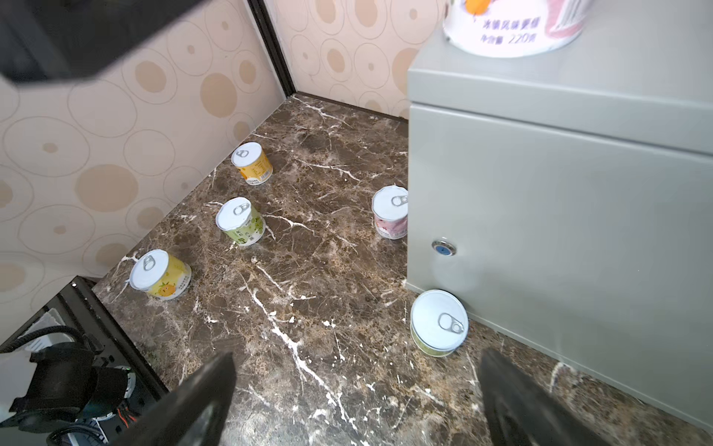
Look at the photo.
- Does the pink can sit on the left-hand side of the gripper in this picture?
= Nope
